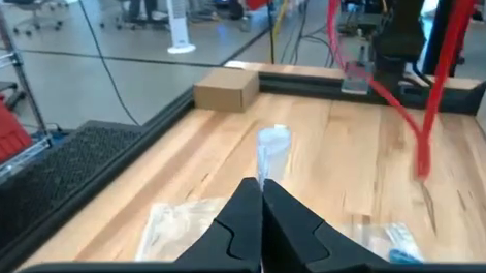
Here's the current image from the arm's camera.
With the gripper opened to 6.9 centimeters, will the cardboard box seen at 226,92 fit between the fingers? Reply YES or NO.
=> NO
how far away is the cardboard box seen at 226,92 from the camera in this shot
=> The camera is 66 centimeters from the cardboard box seen at 226,92.
